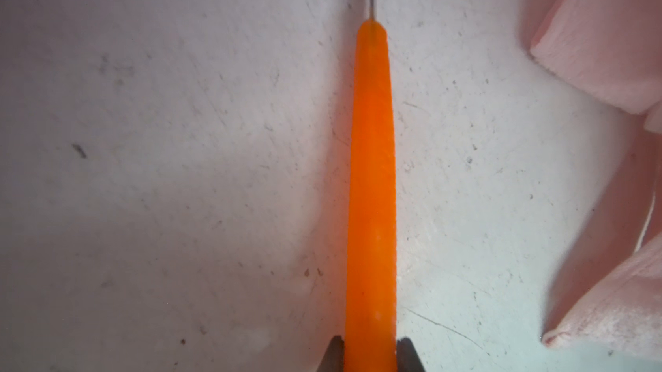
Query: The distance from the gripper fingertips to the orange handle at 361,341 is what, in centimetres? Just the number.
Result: 1.9
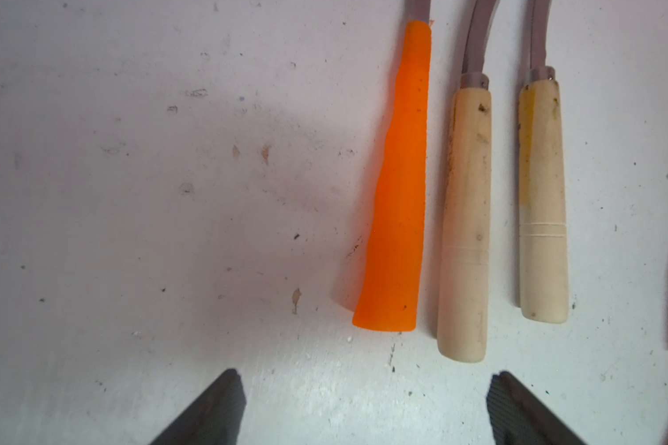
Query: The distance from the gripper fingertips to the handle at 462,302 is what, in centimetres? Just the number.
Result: 6.8
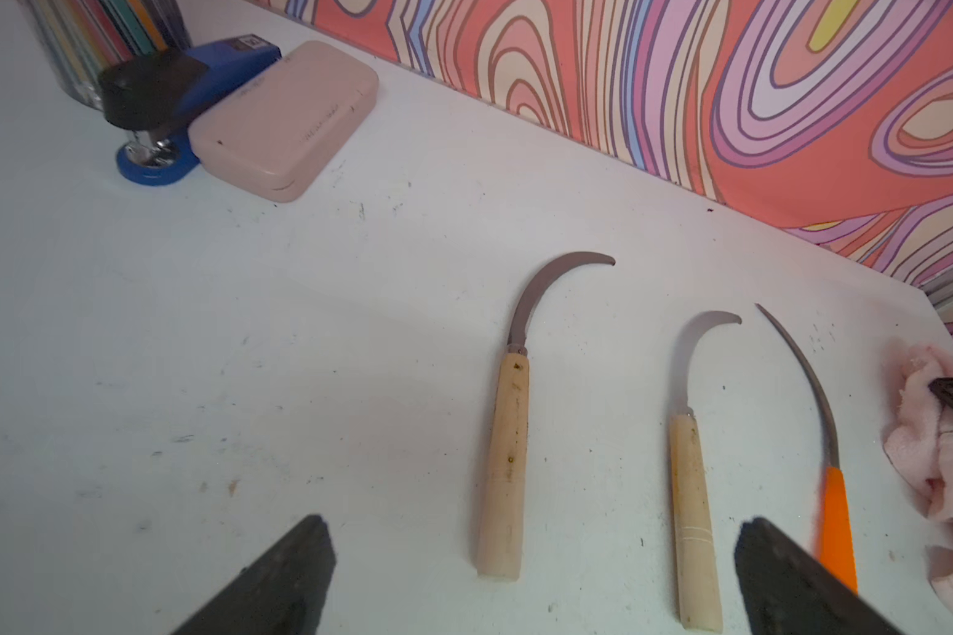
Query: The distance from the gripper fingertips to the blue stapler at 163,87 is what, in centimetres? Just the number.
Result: 32.7
